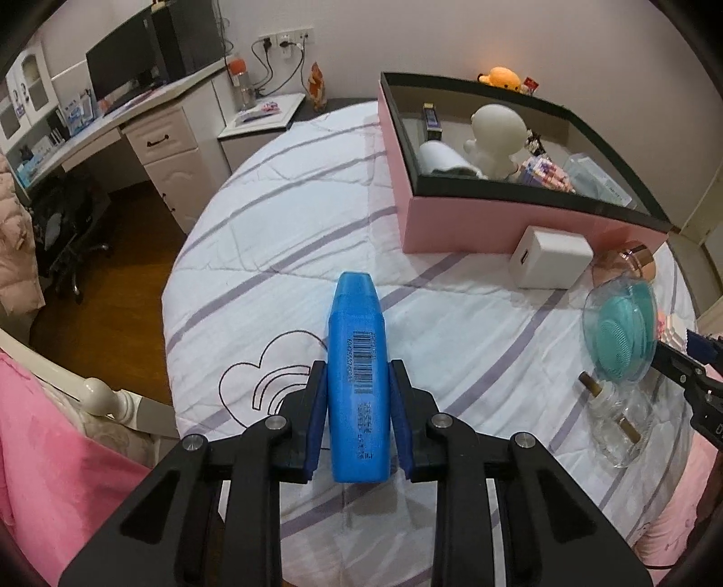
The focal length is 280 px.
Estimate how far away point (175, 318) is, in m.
0.153
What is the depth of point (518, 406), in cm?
12.0
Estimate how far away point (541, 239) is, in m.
0.134
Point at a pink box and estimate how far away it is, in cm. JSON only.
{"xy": [443, 223], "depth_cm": 15.2}
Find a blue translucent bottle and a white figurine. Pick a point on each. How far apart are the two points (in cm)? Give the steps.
Blue translucent bottle: at (357, 371), depth ≈ 10.7 cm
White figurine: at (498, 127), depth ≈ 16.0 cm
Gap across the image ≈ 19.0 cm
Depth gap = 16.0 - 10.7 = 5.3 cm
Total distance = √(gap across the image² + depth gap²) = √(19.0² + 5.3²) = 19.7 cm
